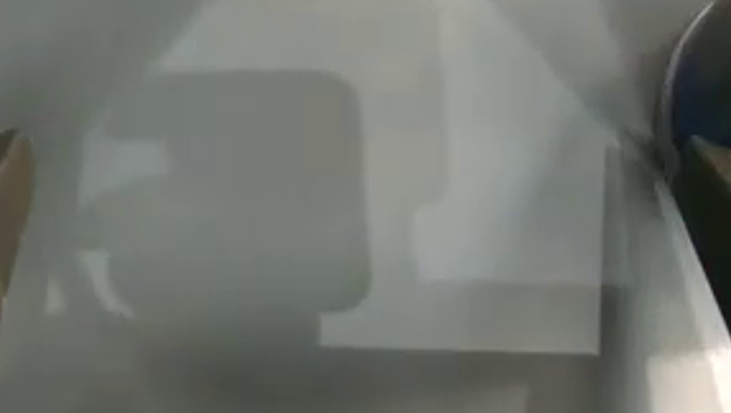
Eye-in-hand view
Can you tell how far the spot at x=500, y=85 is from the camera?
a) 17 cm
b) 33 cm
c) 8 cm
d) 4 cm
a

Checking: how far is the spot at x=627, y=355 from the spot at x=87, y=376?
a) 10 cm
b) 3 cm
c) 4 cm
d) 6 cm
a

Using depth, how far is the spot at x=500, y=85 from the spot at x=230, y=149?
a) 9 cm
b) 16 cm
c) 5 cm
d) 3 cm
c

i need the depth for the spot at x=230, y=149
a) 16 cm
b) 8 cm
a

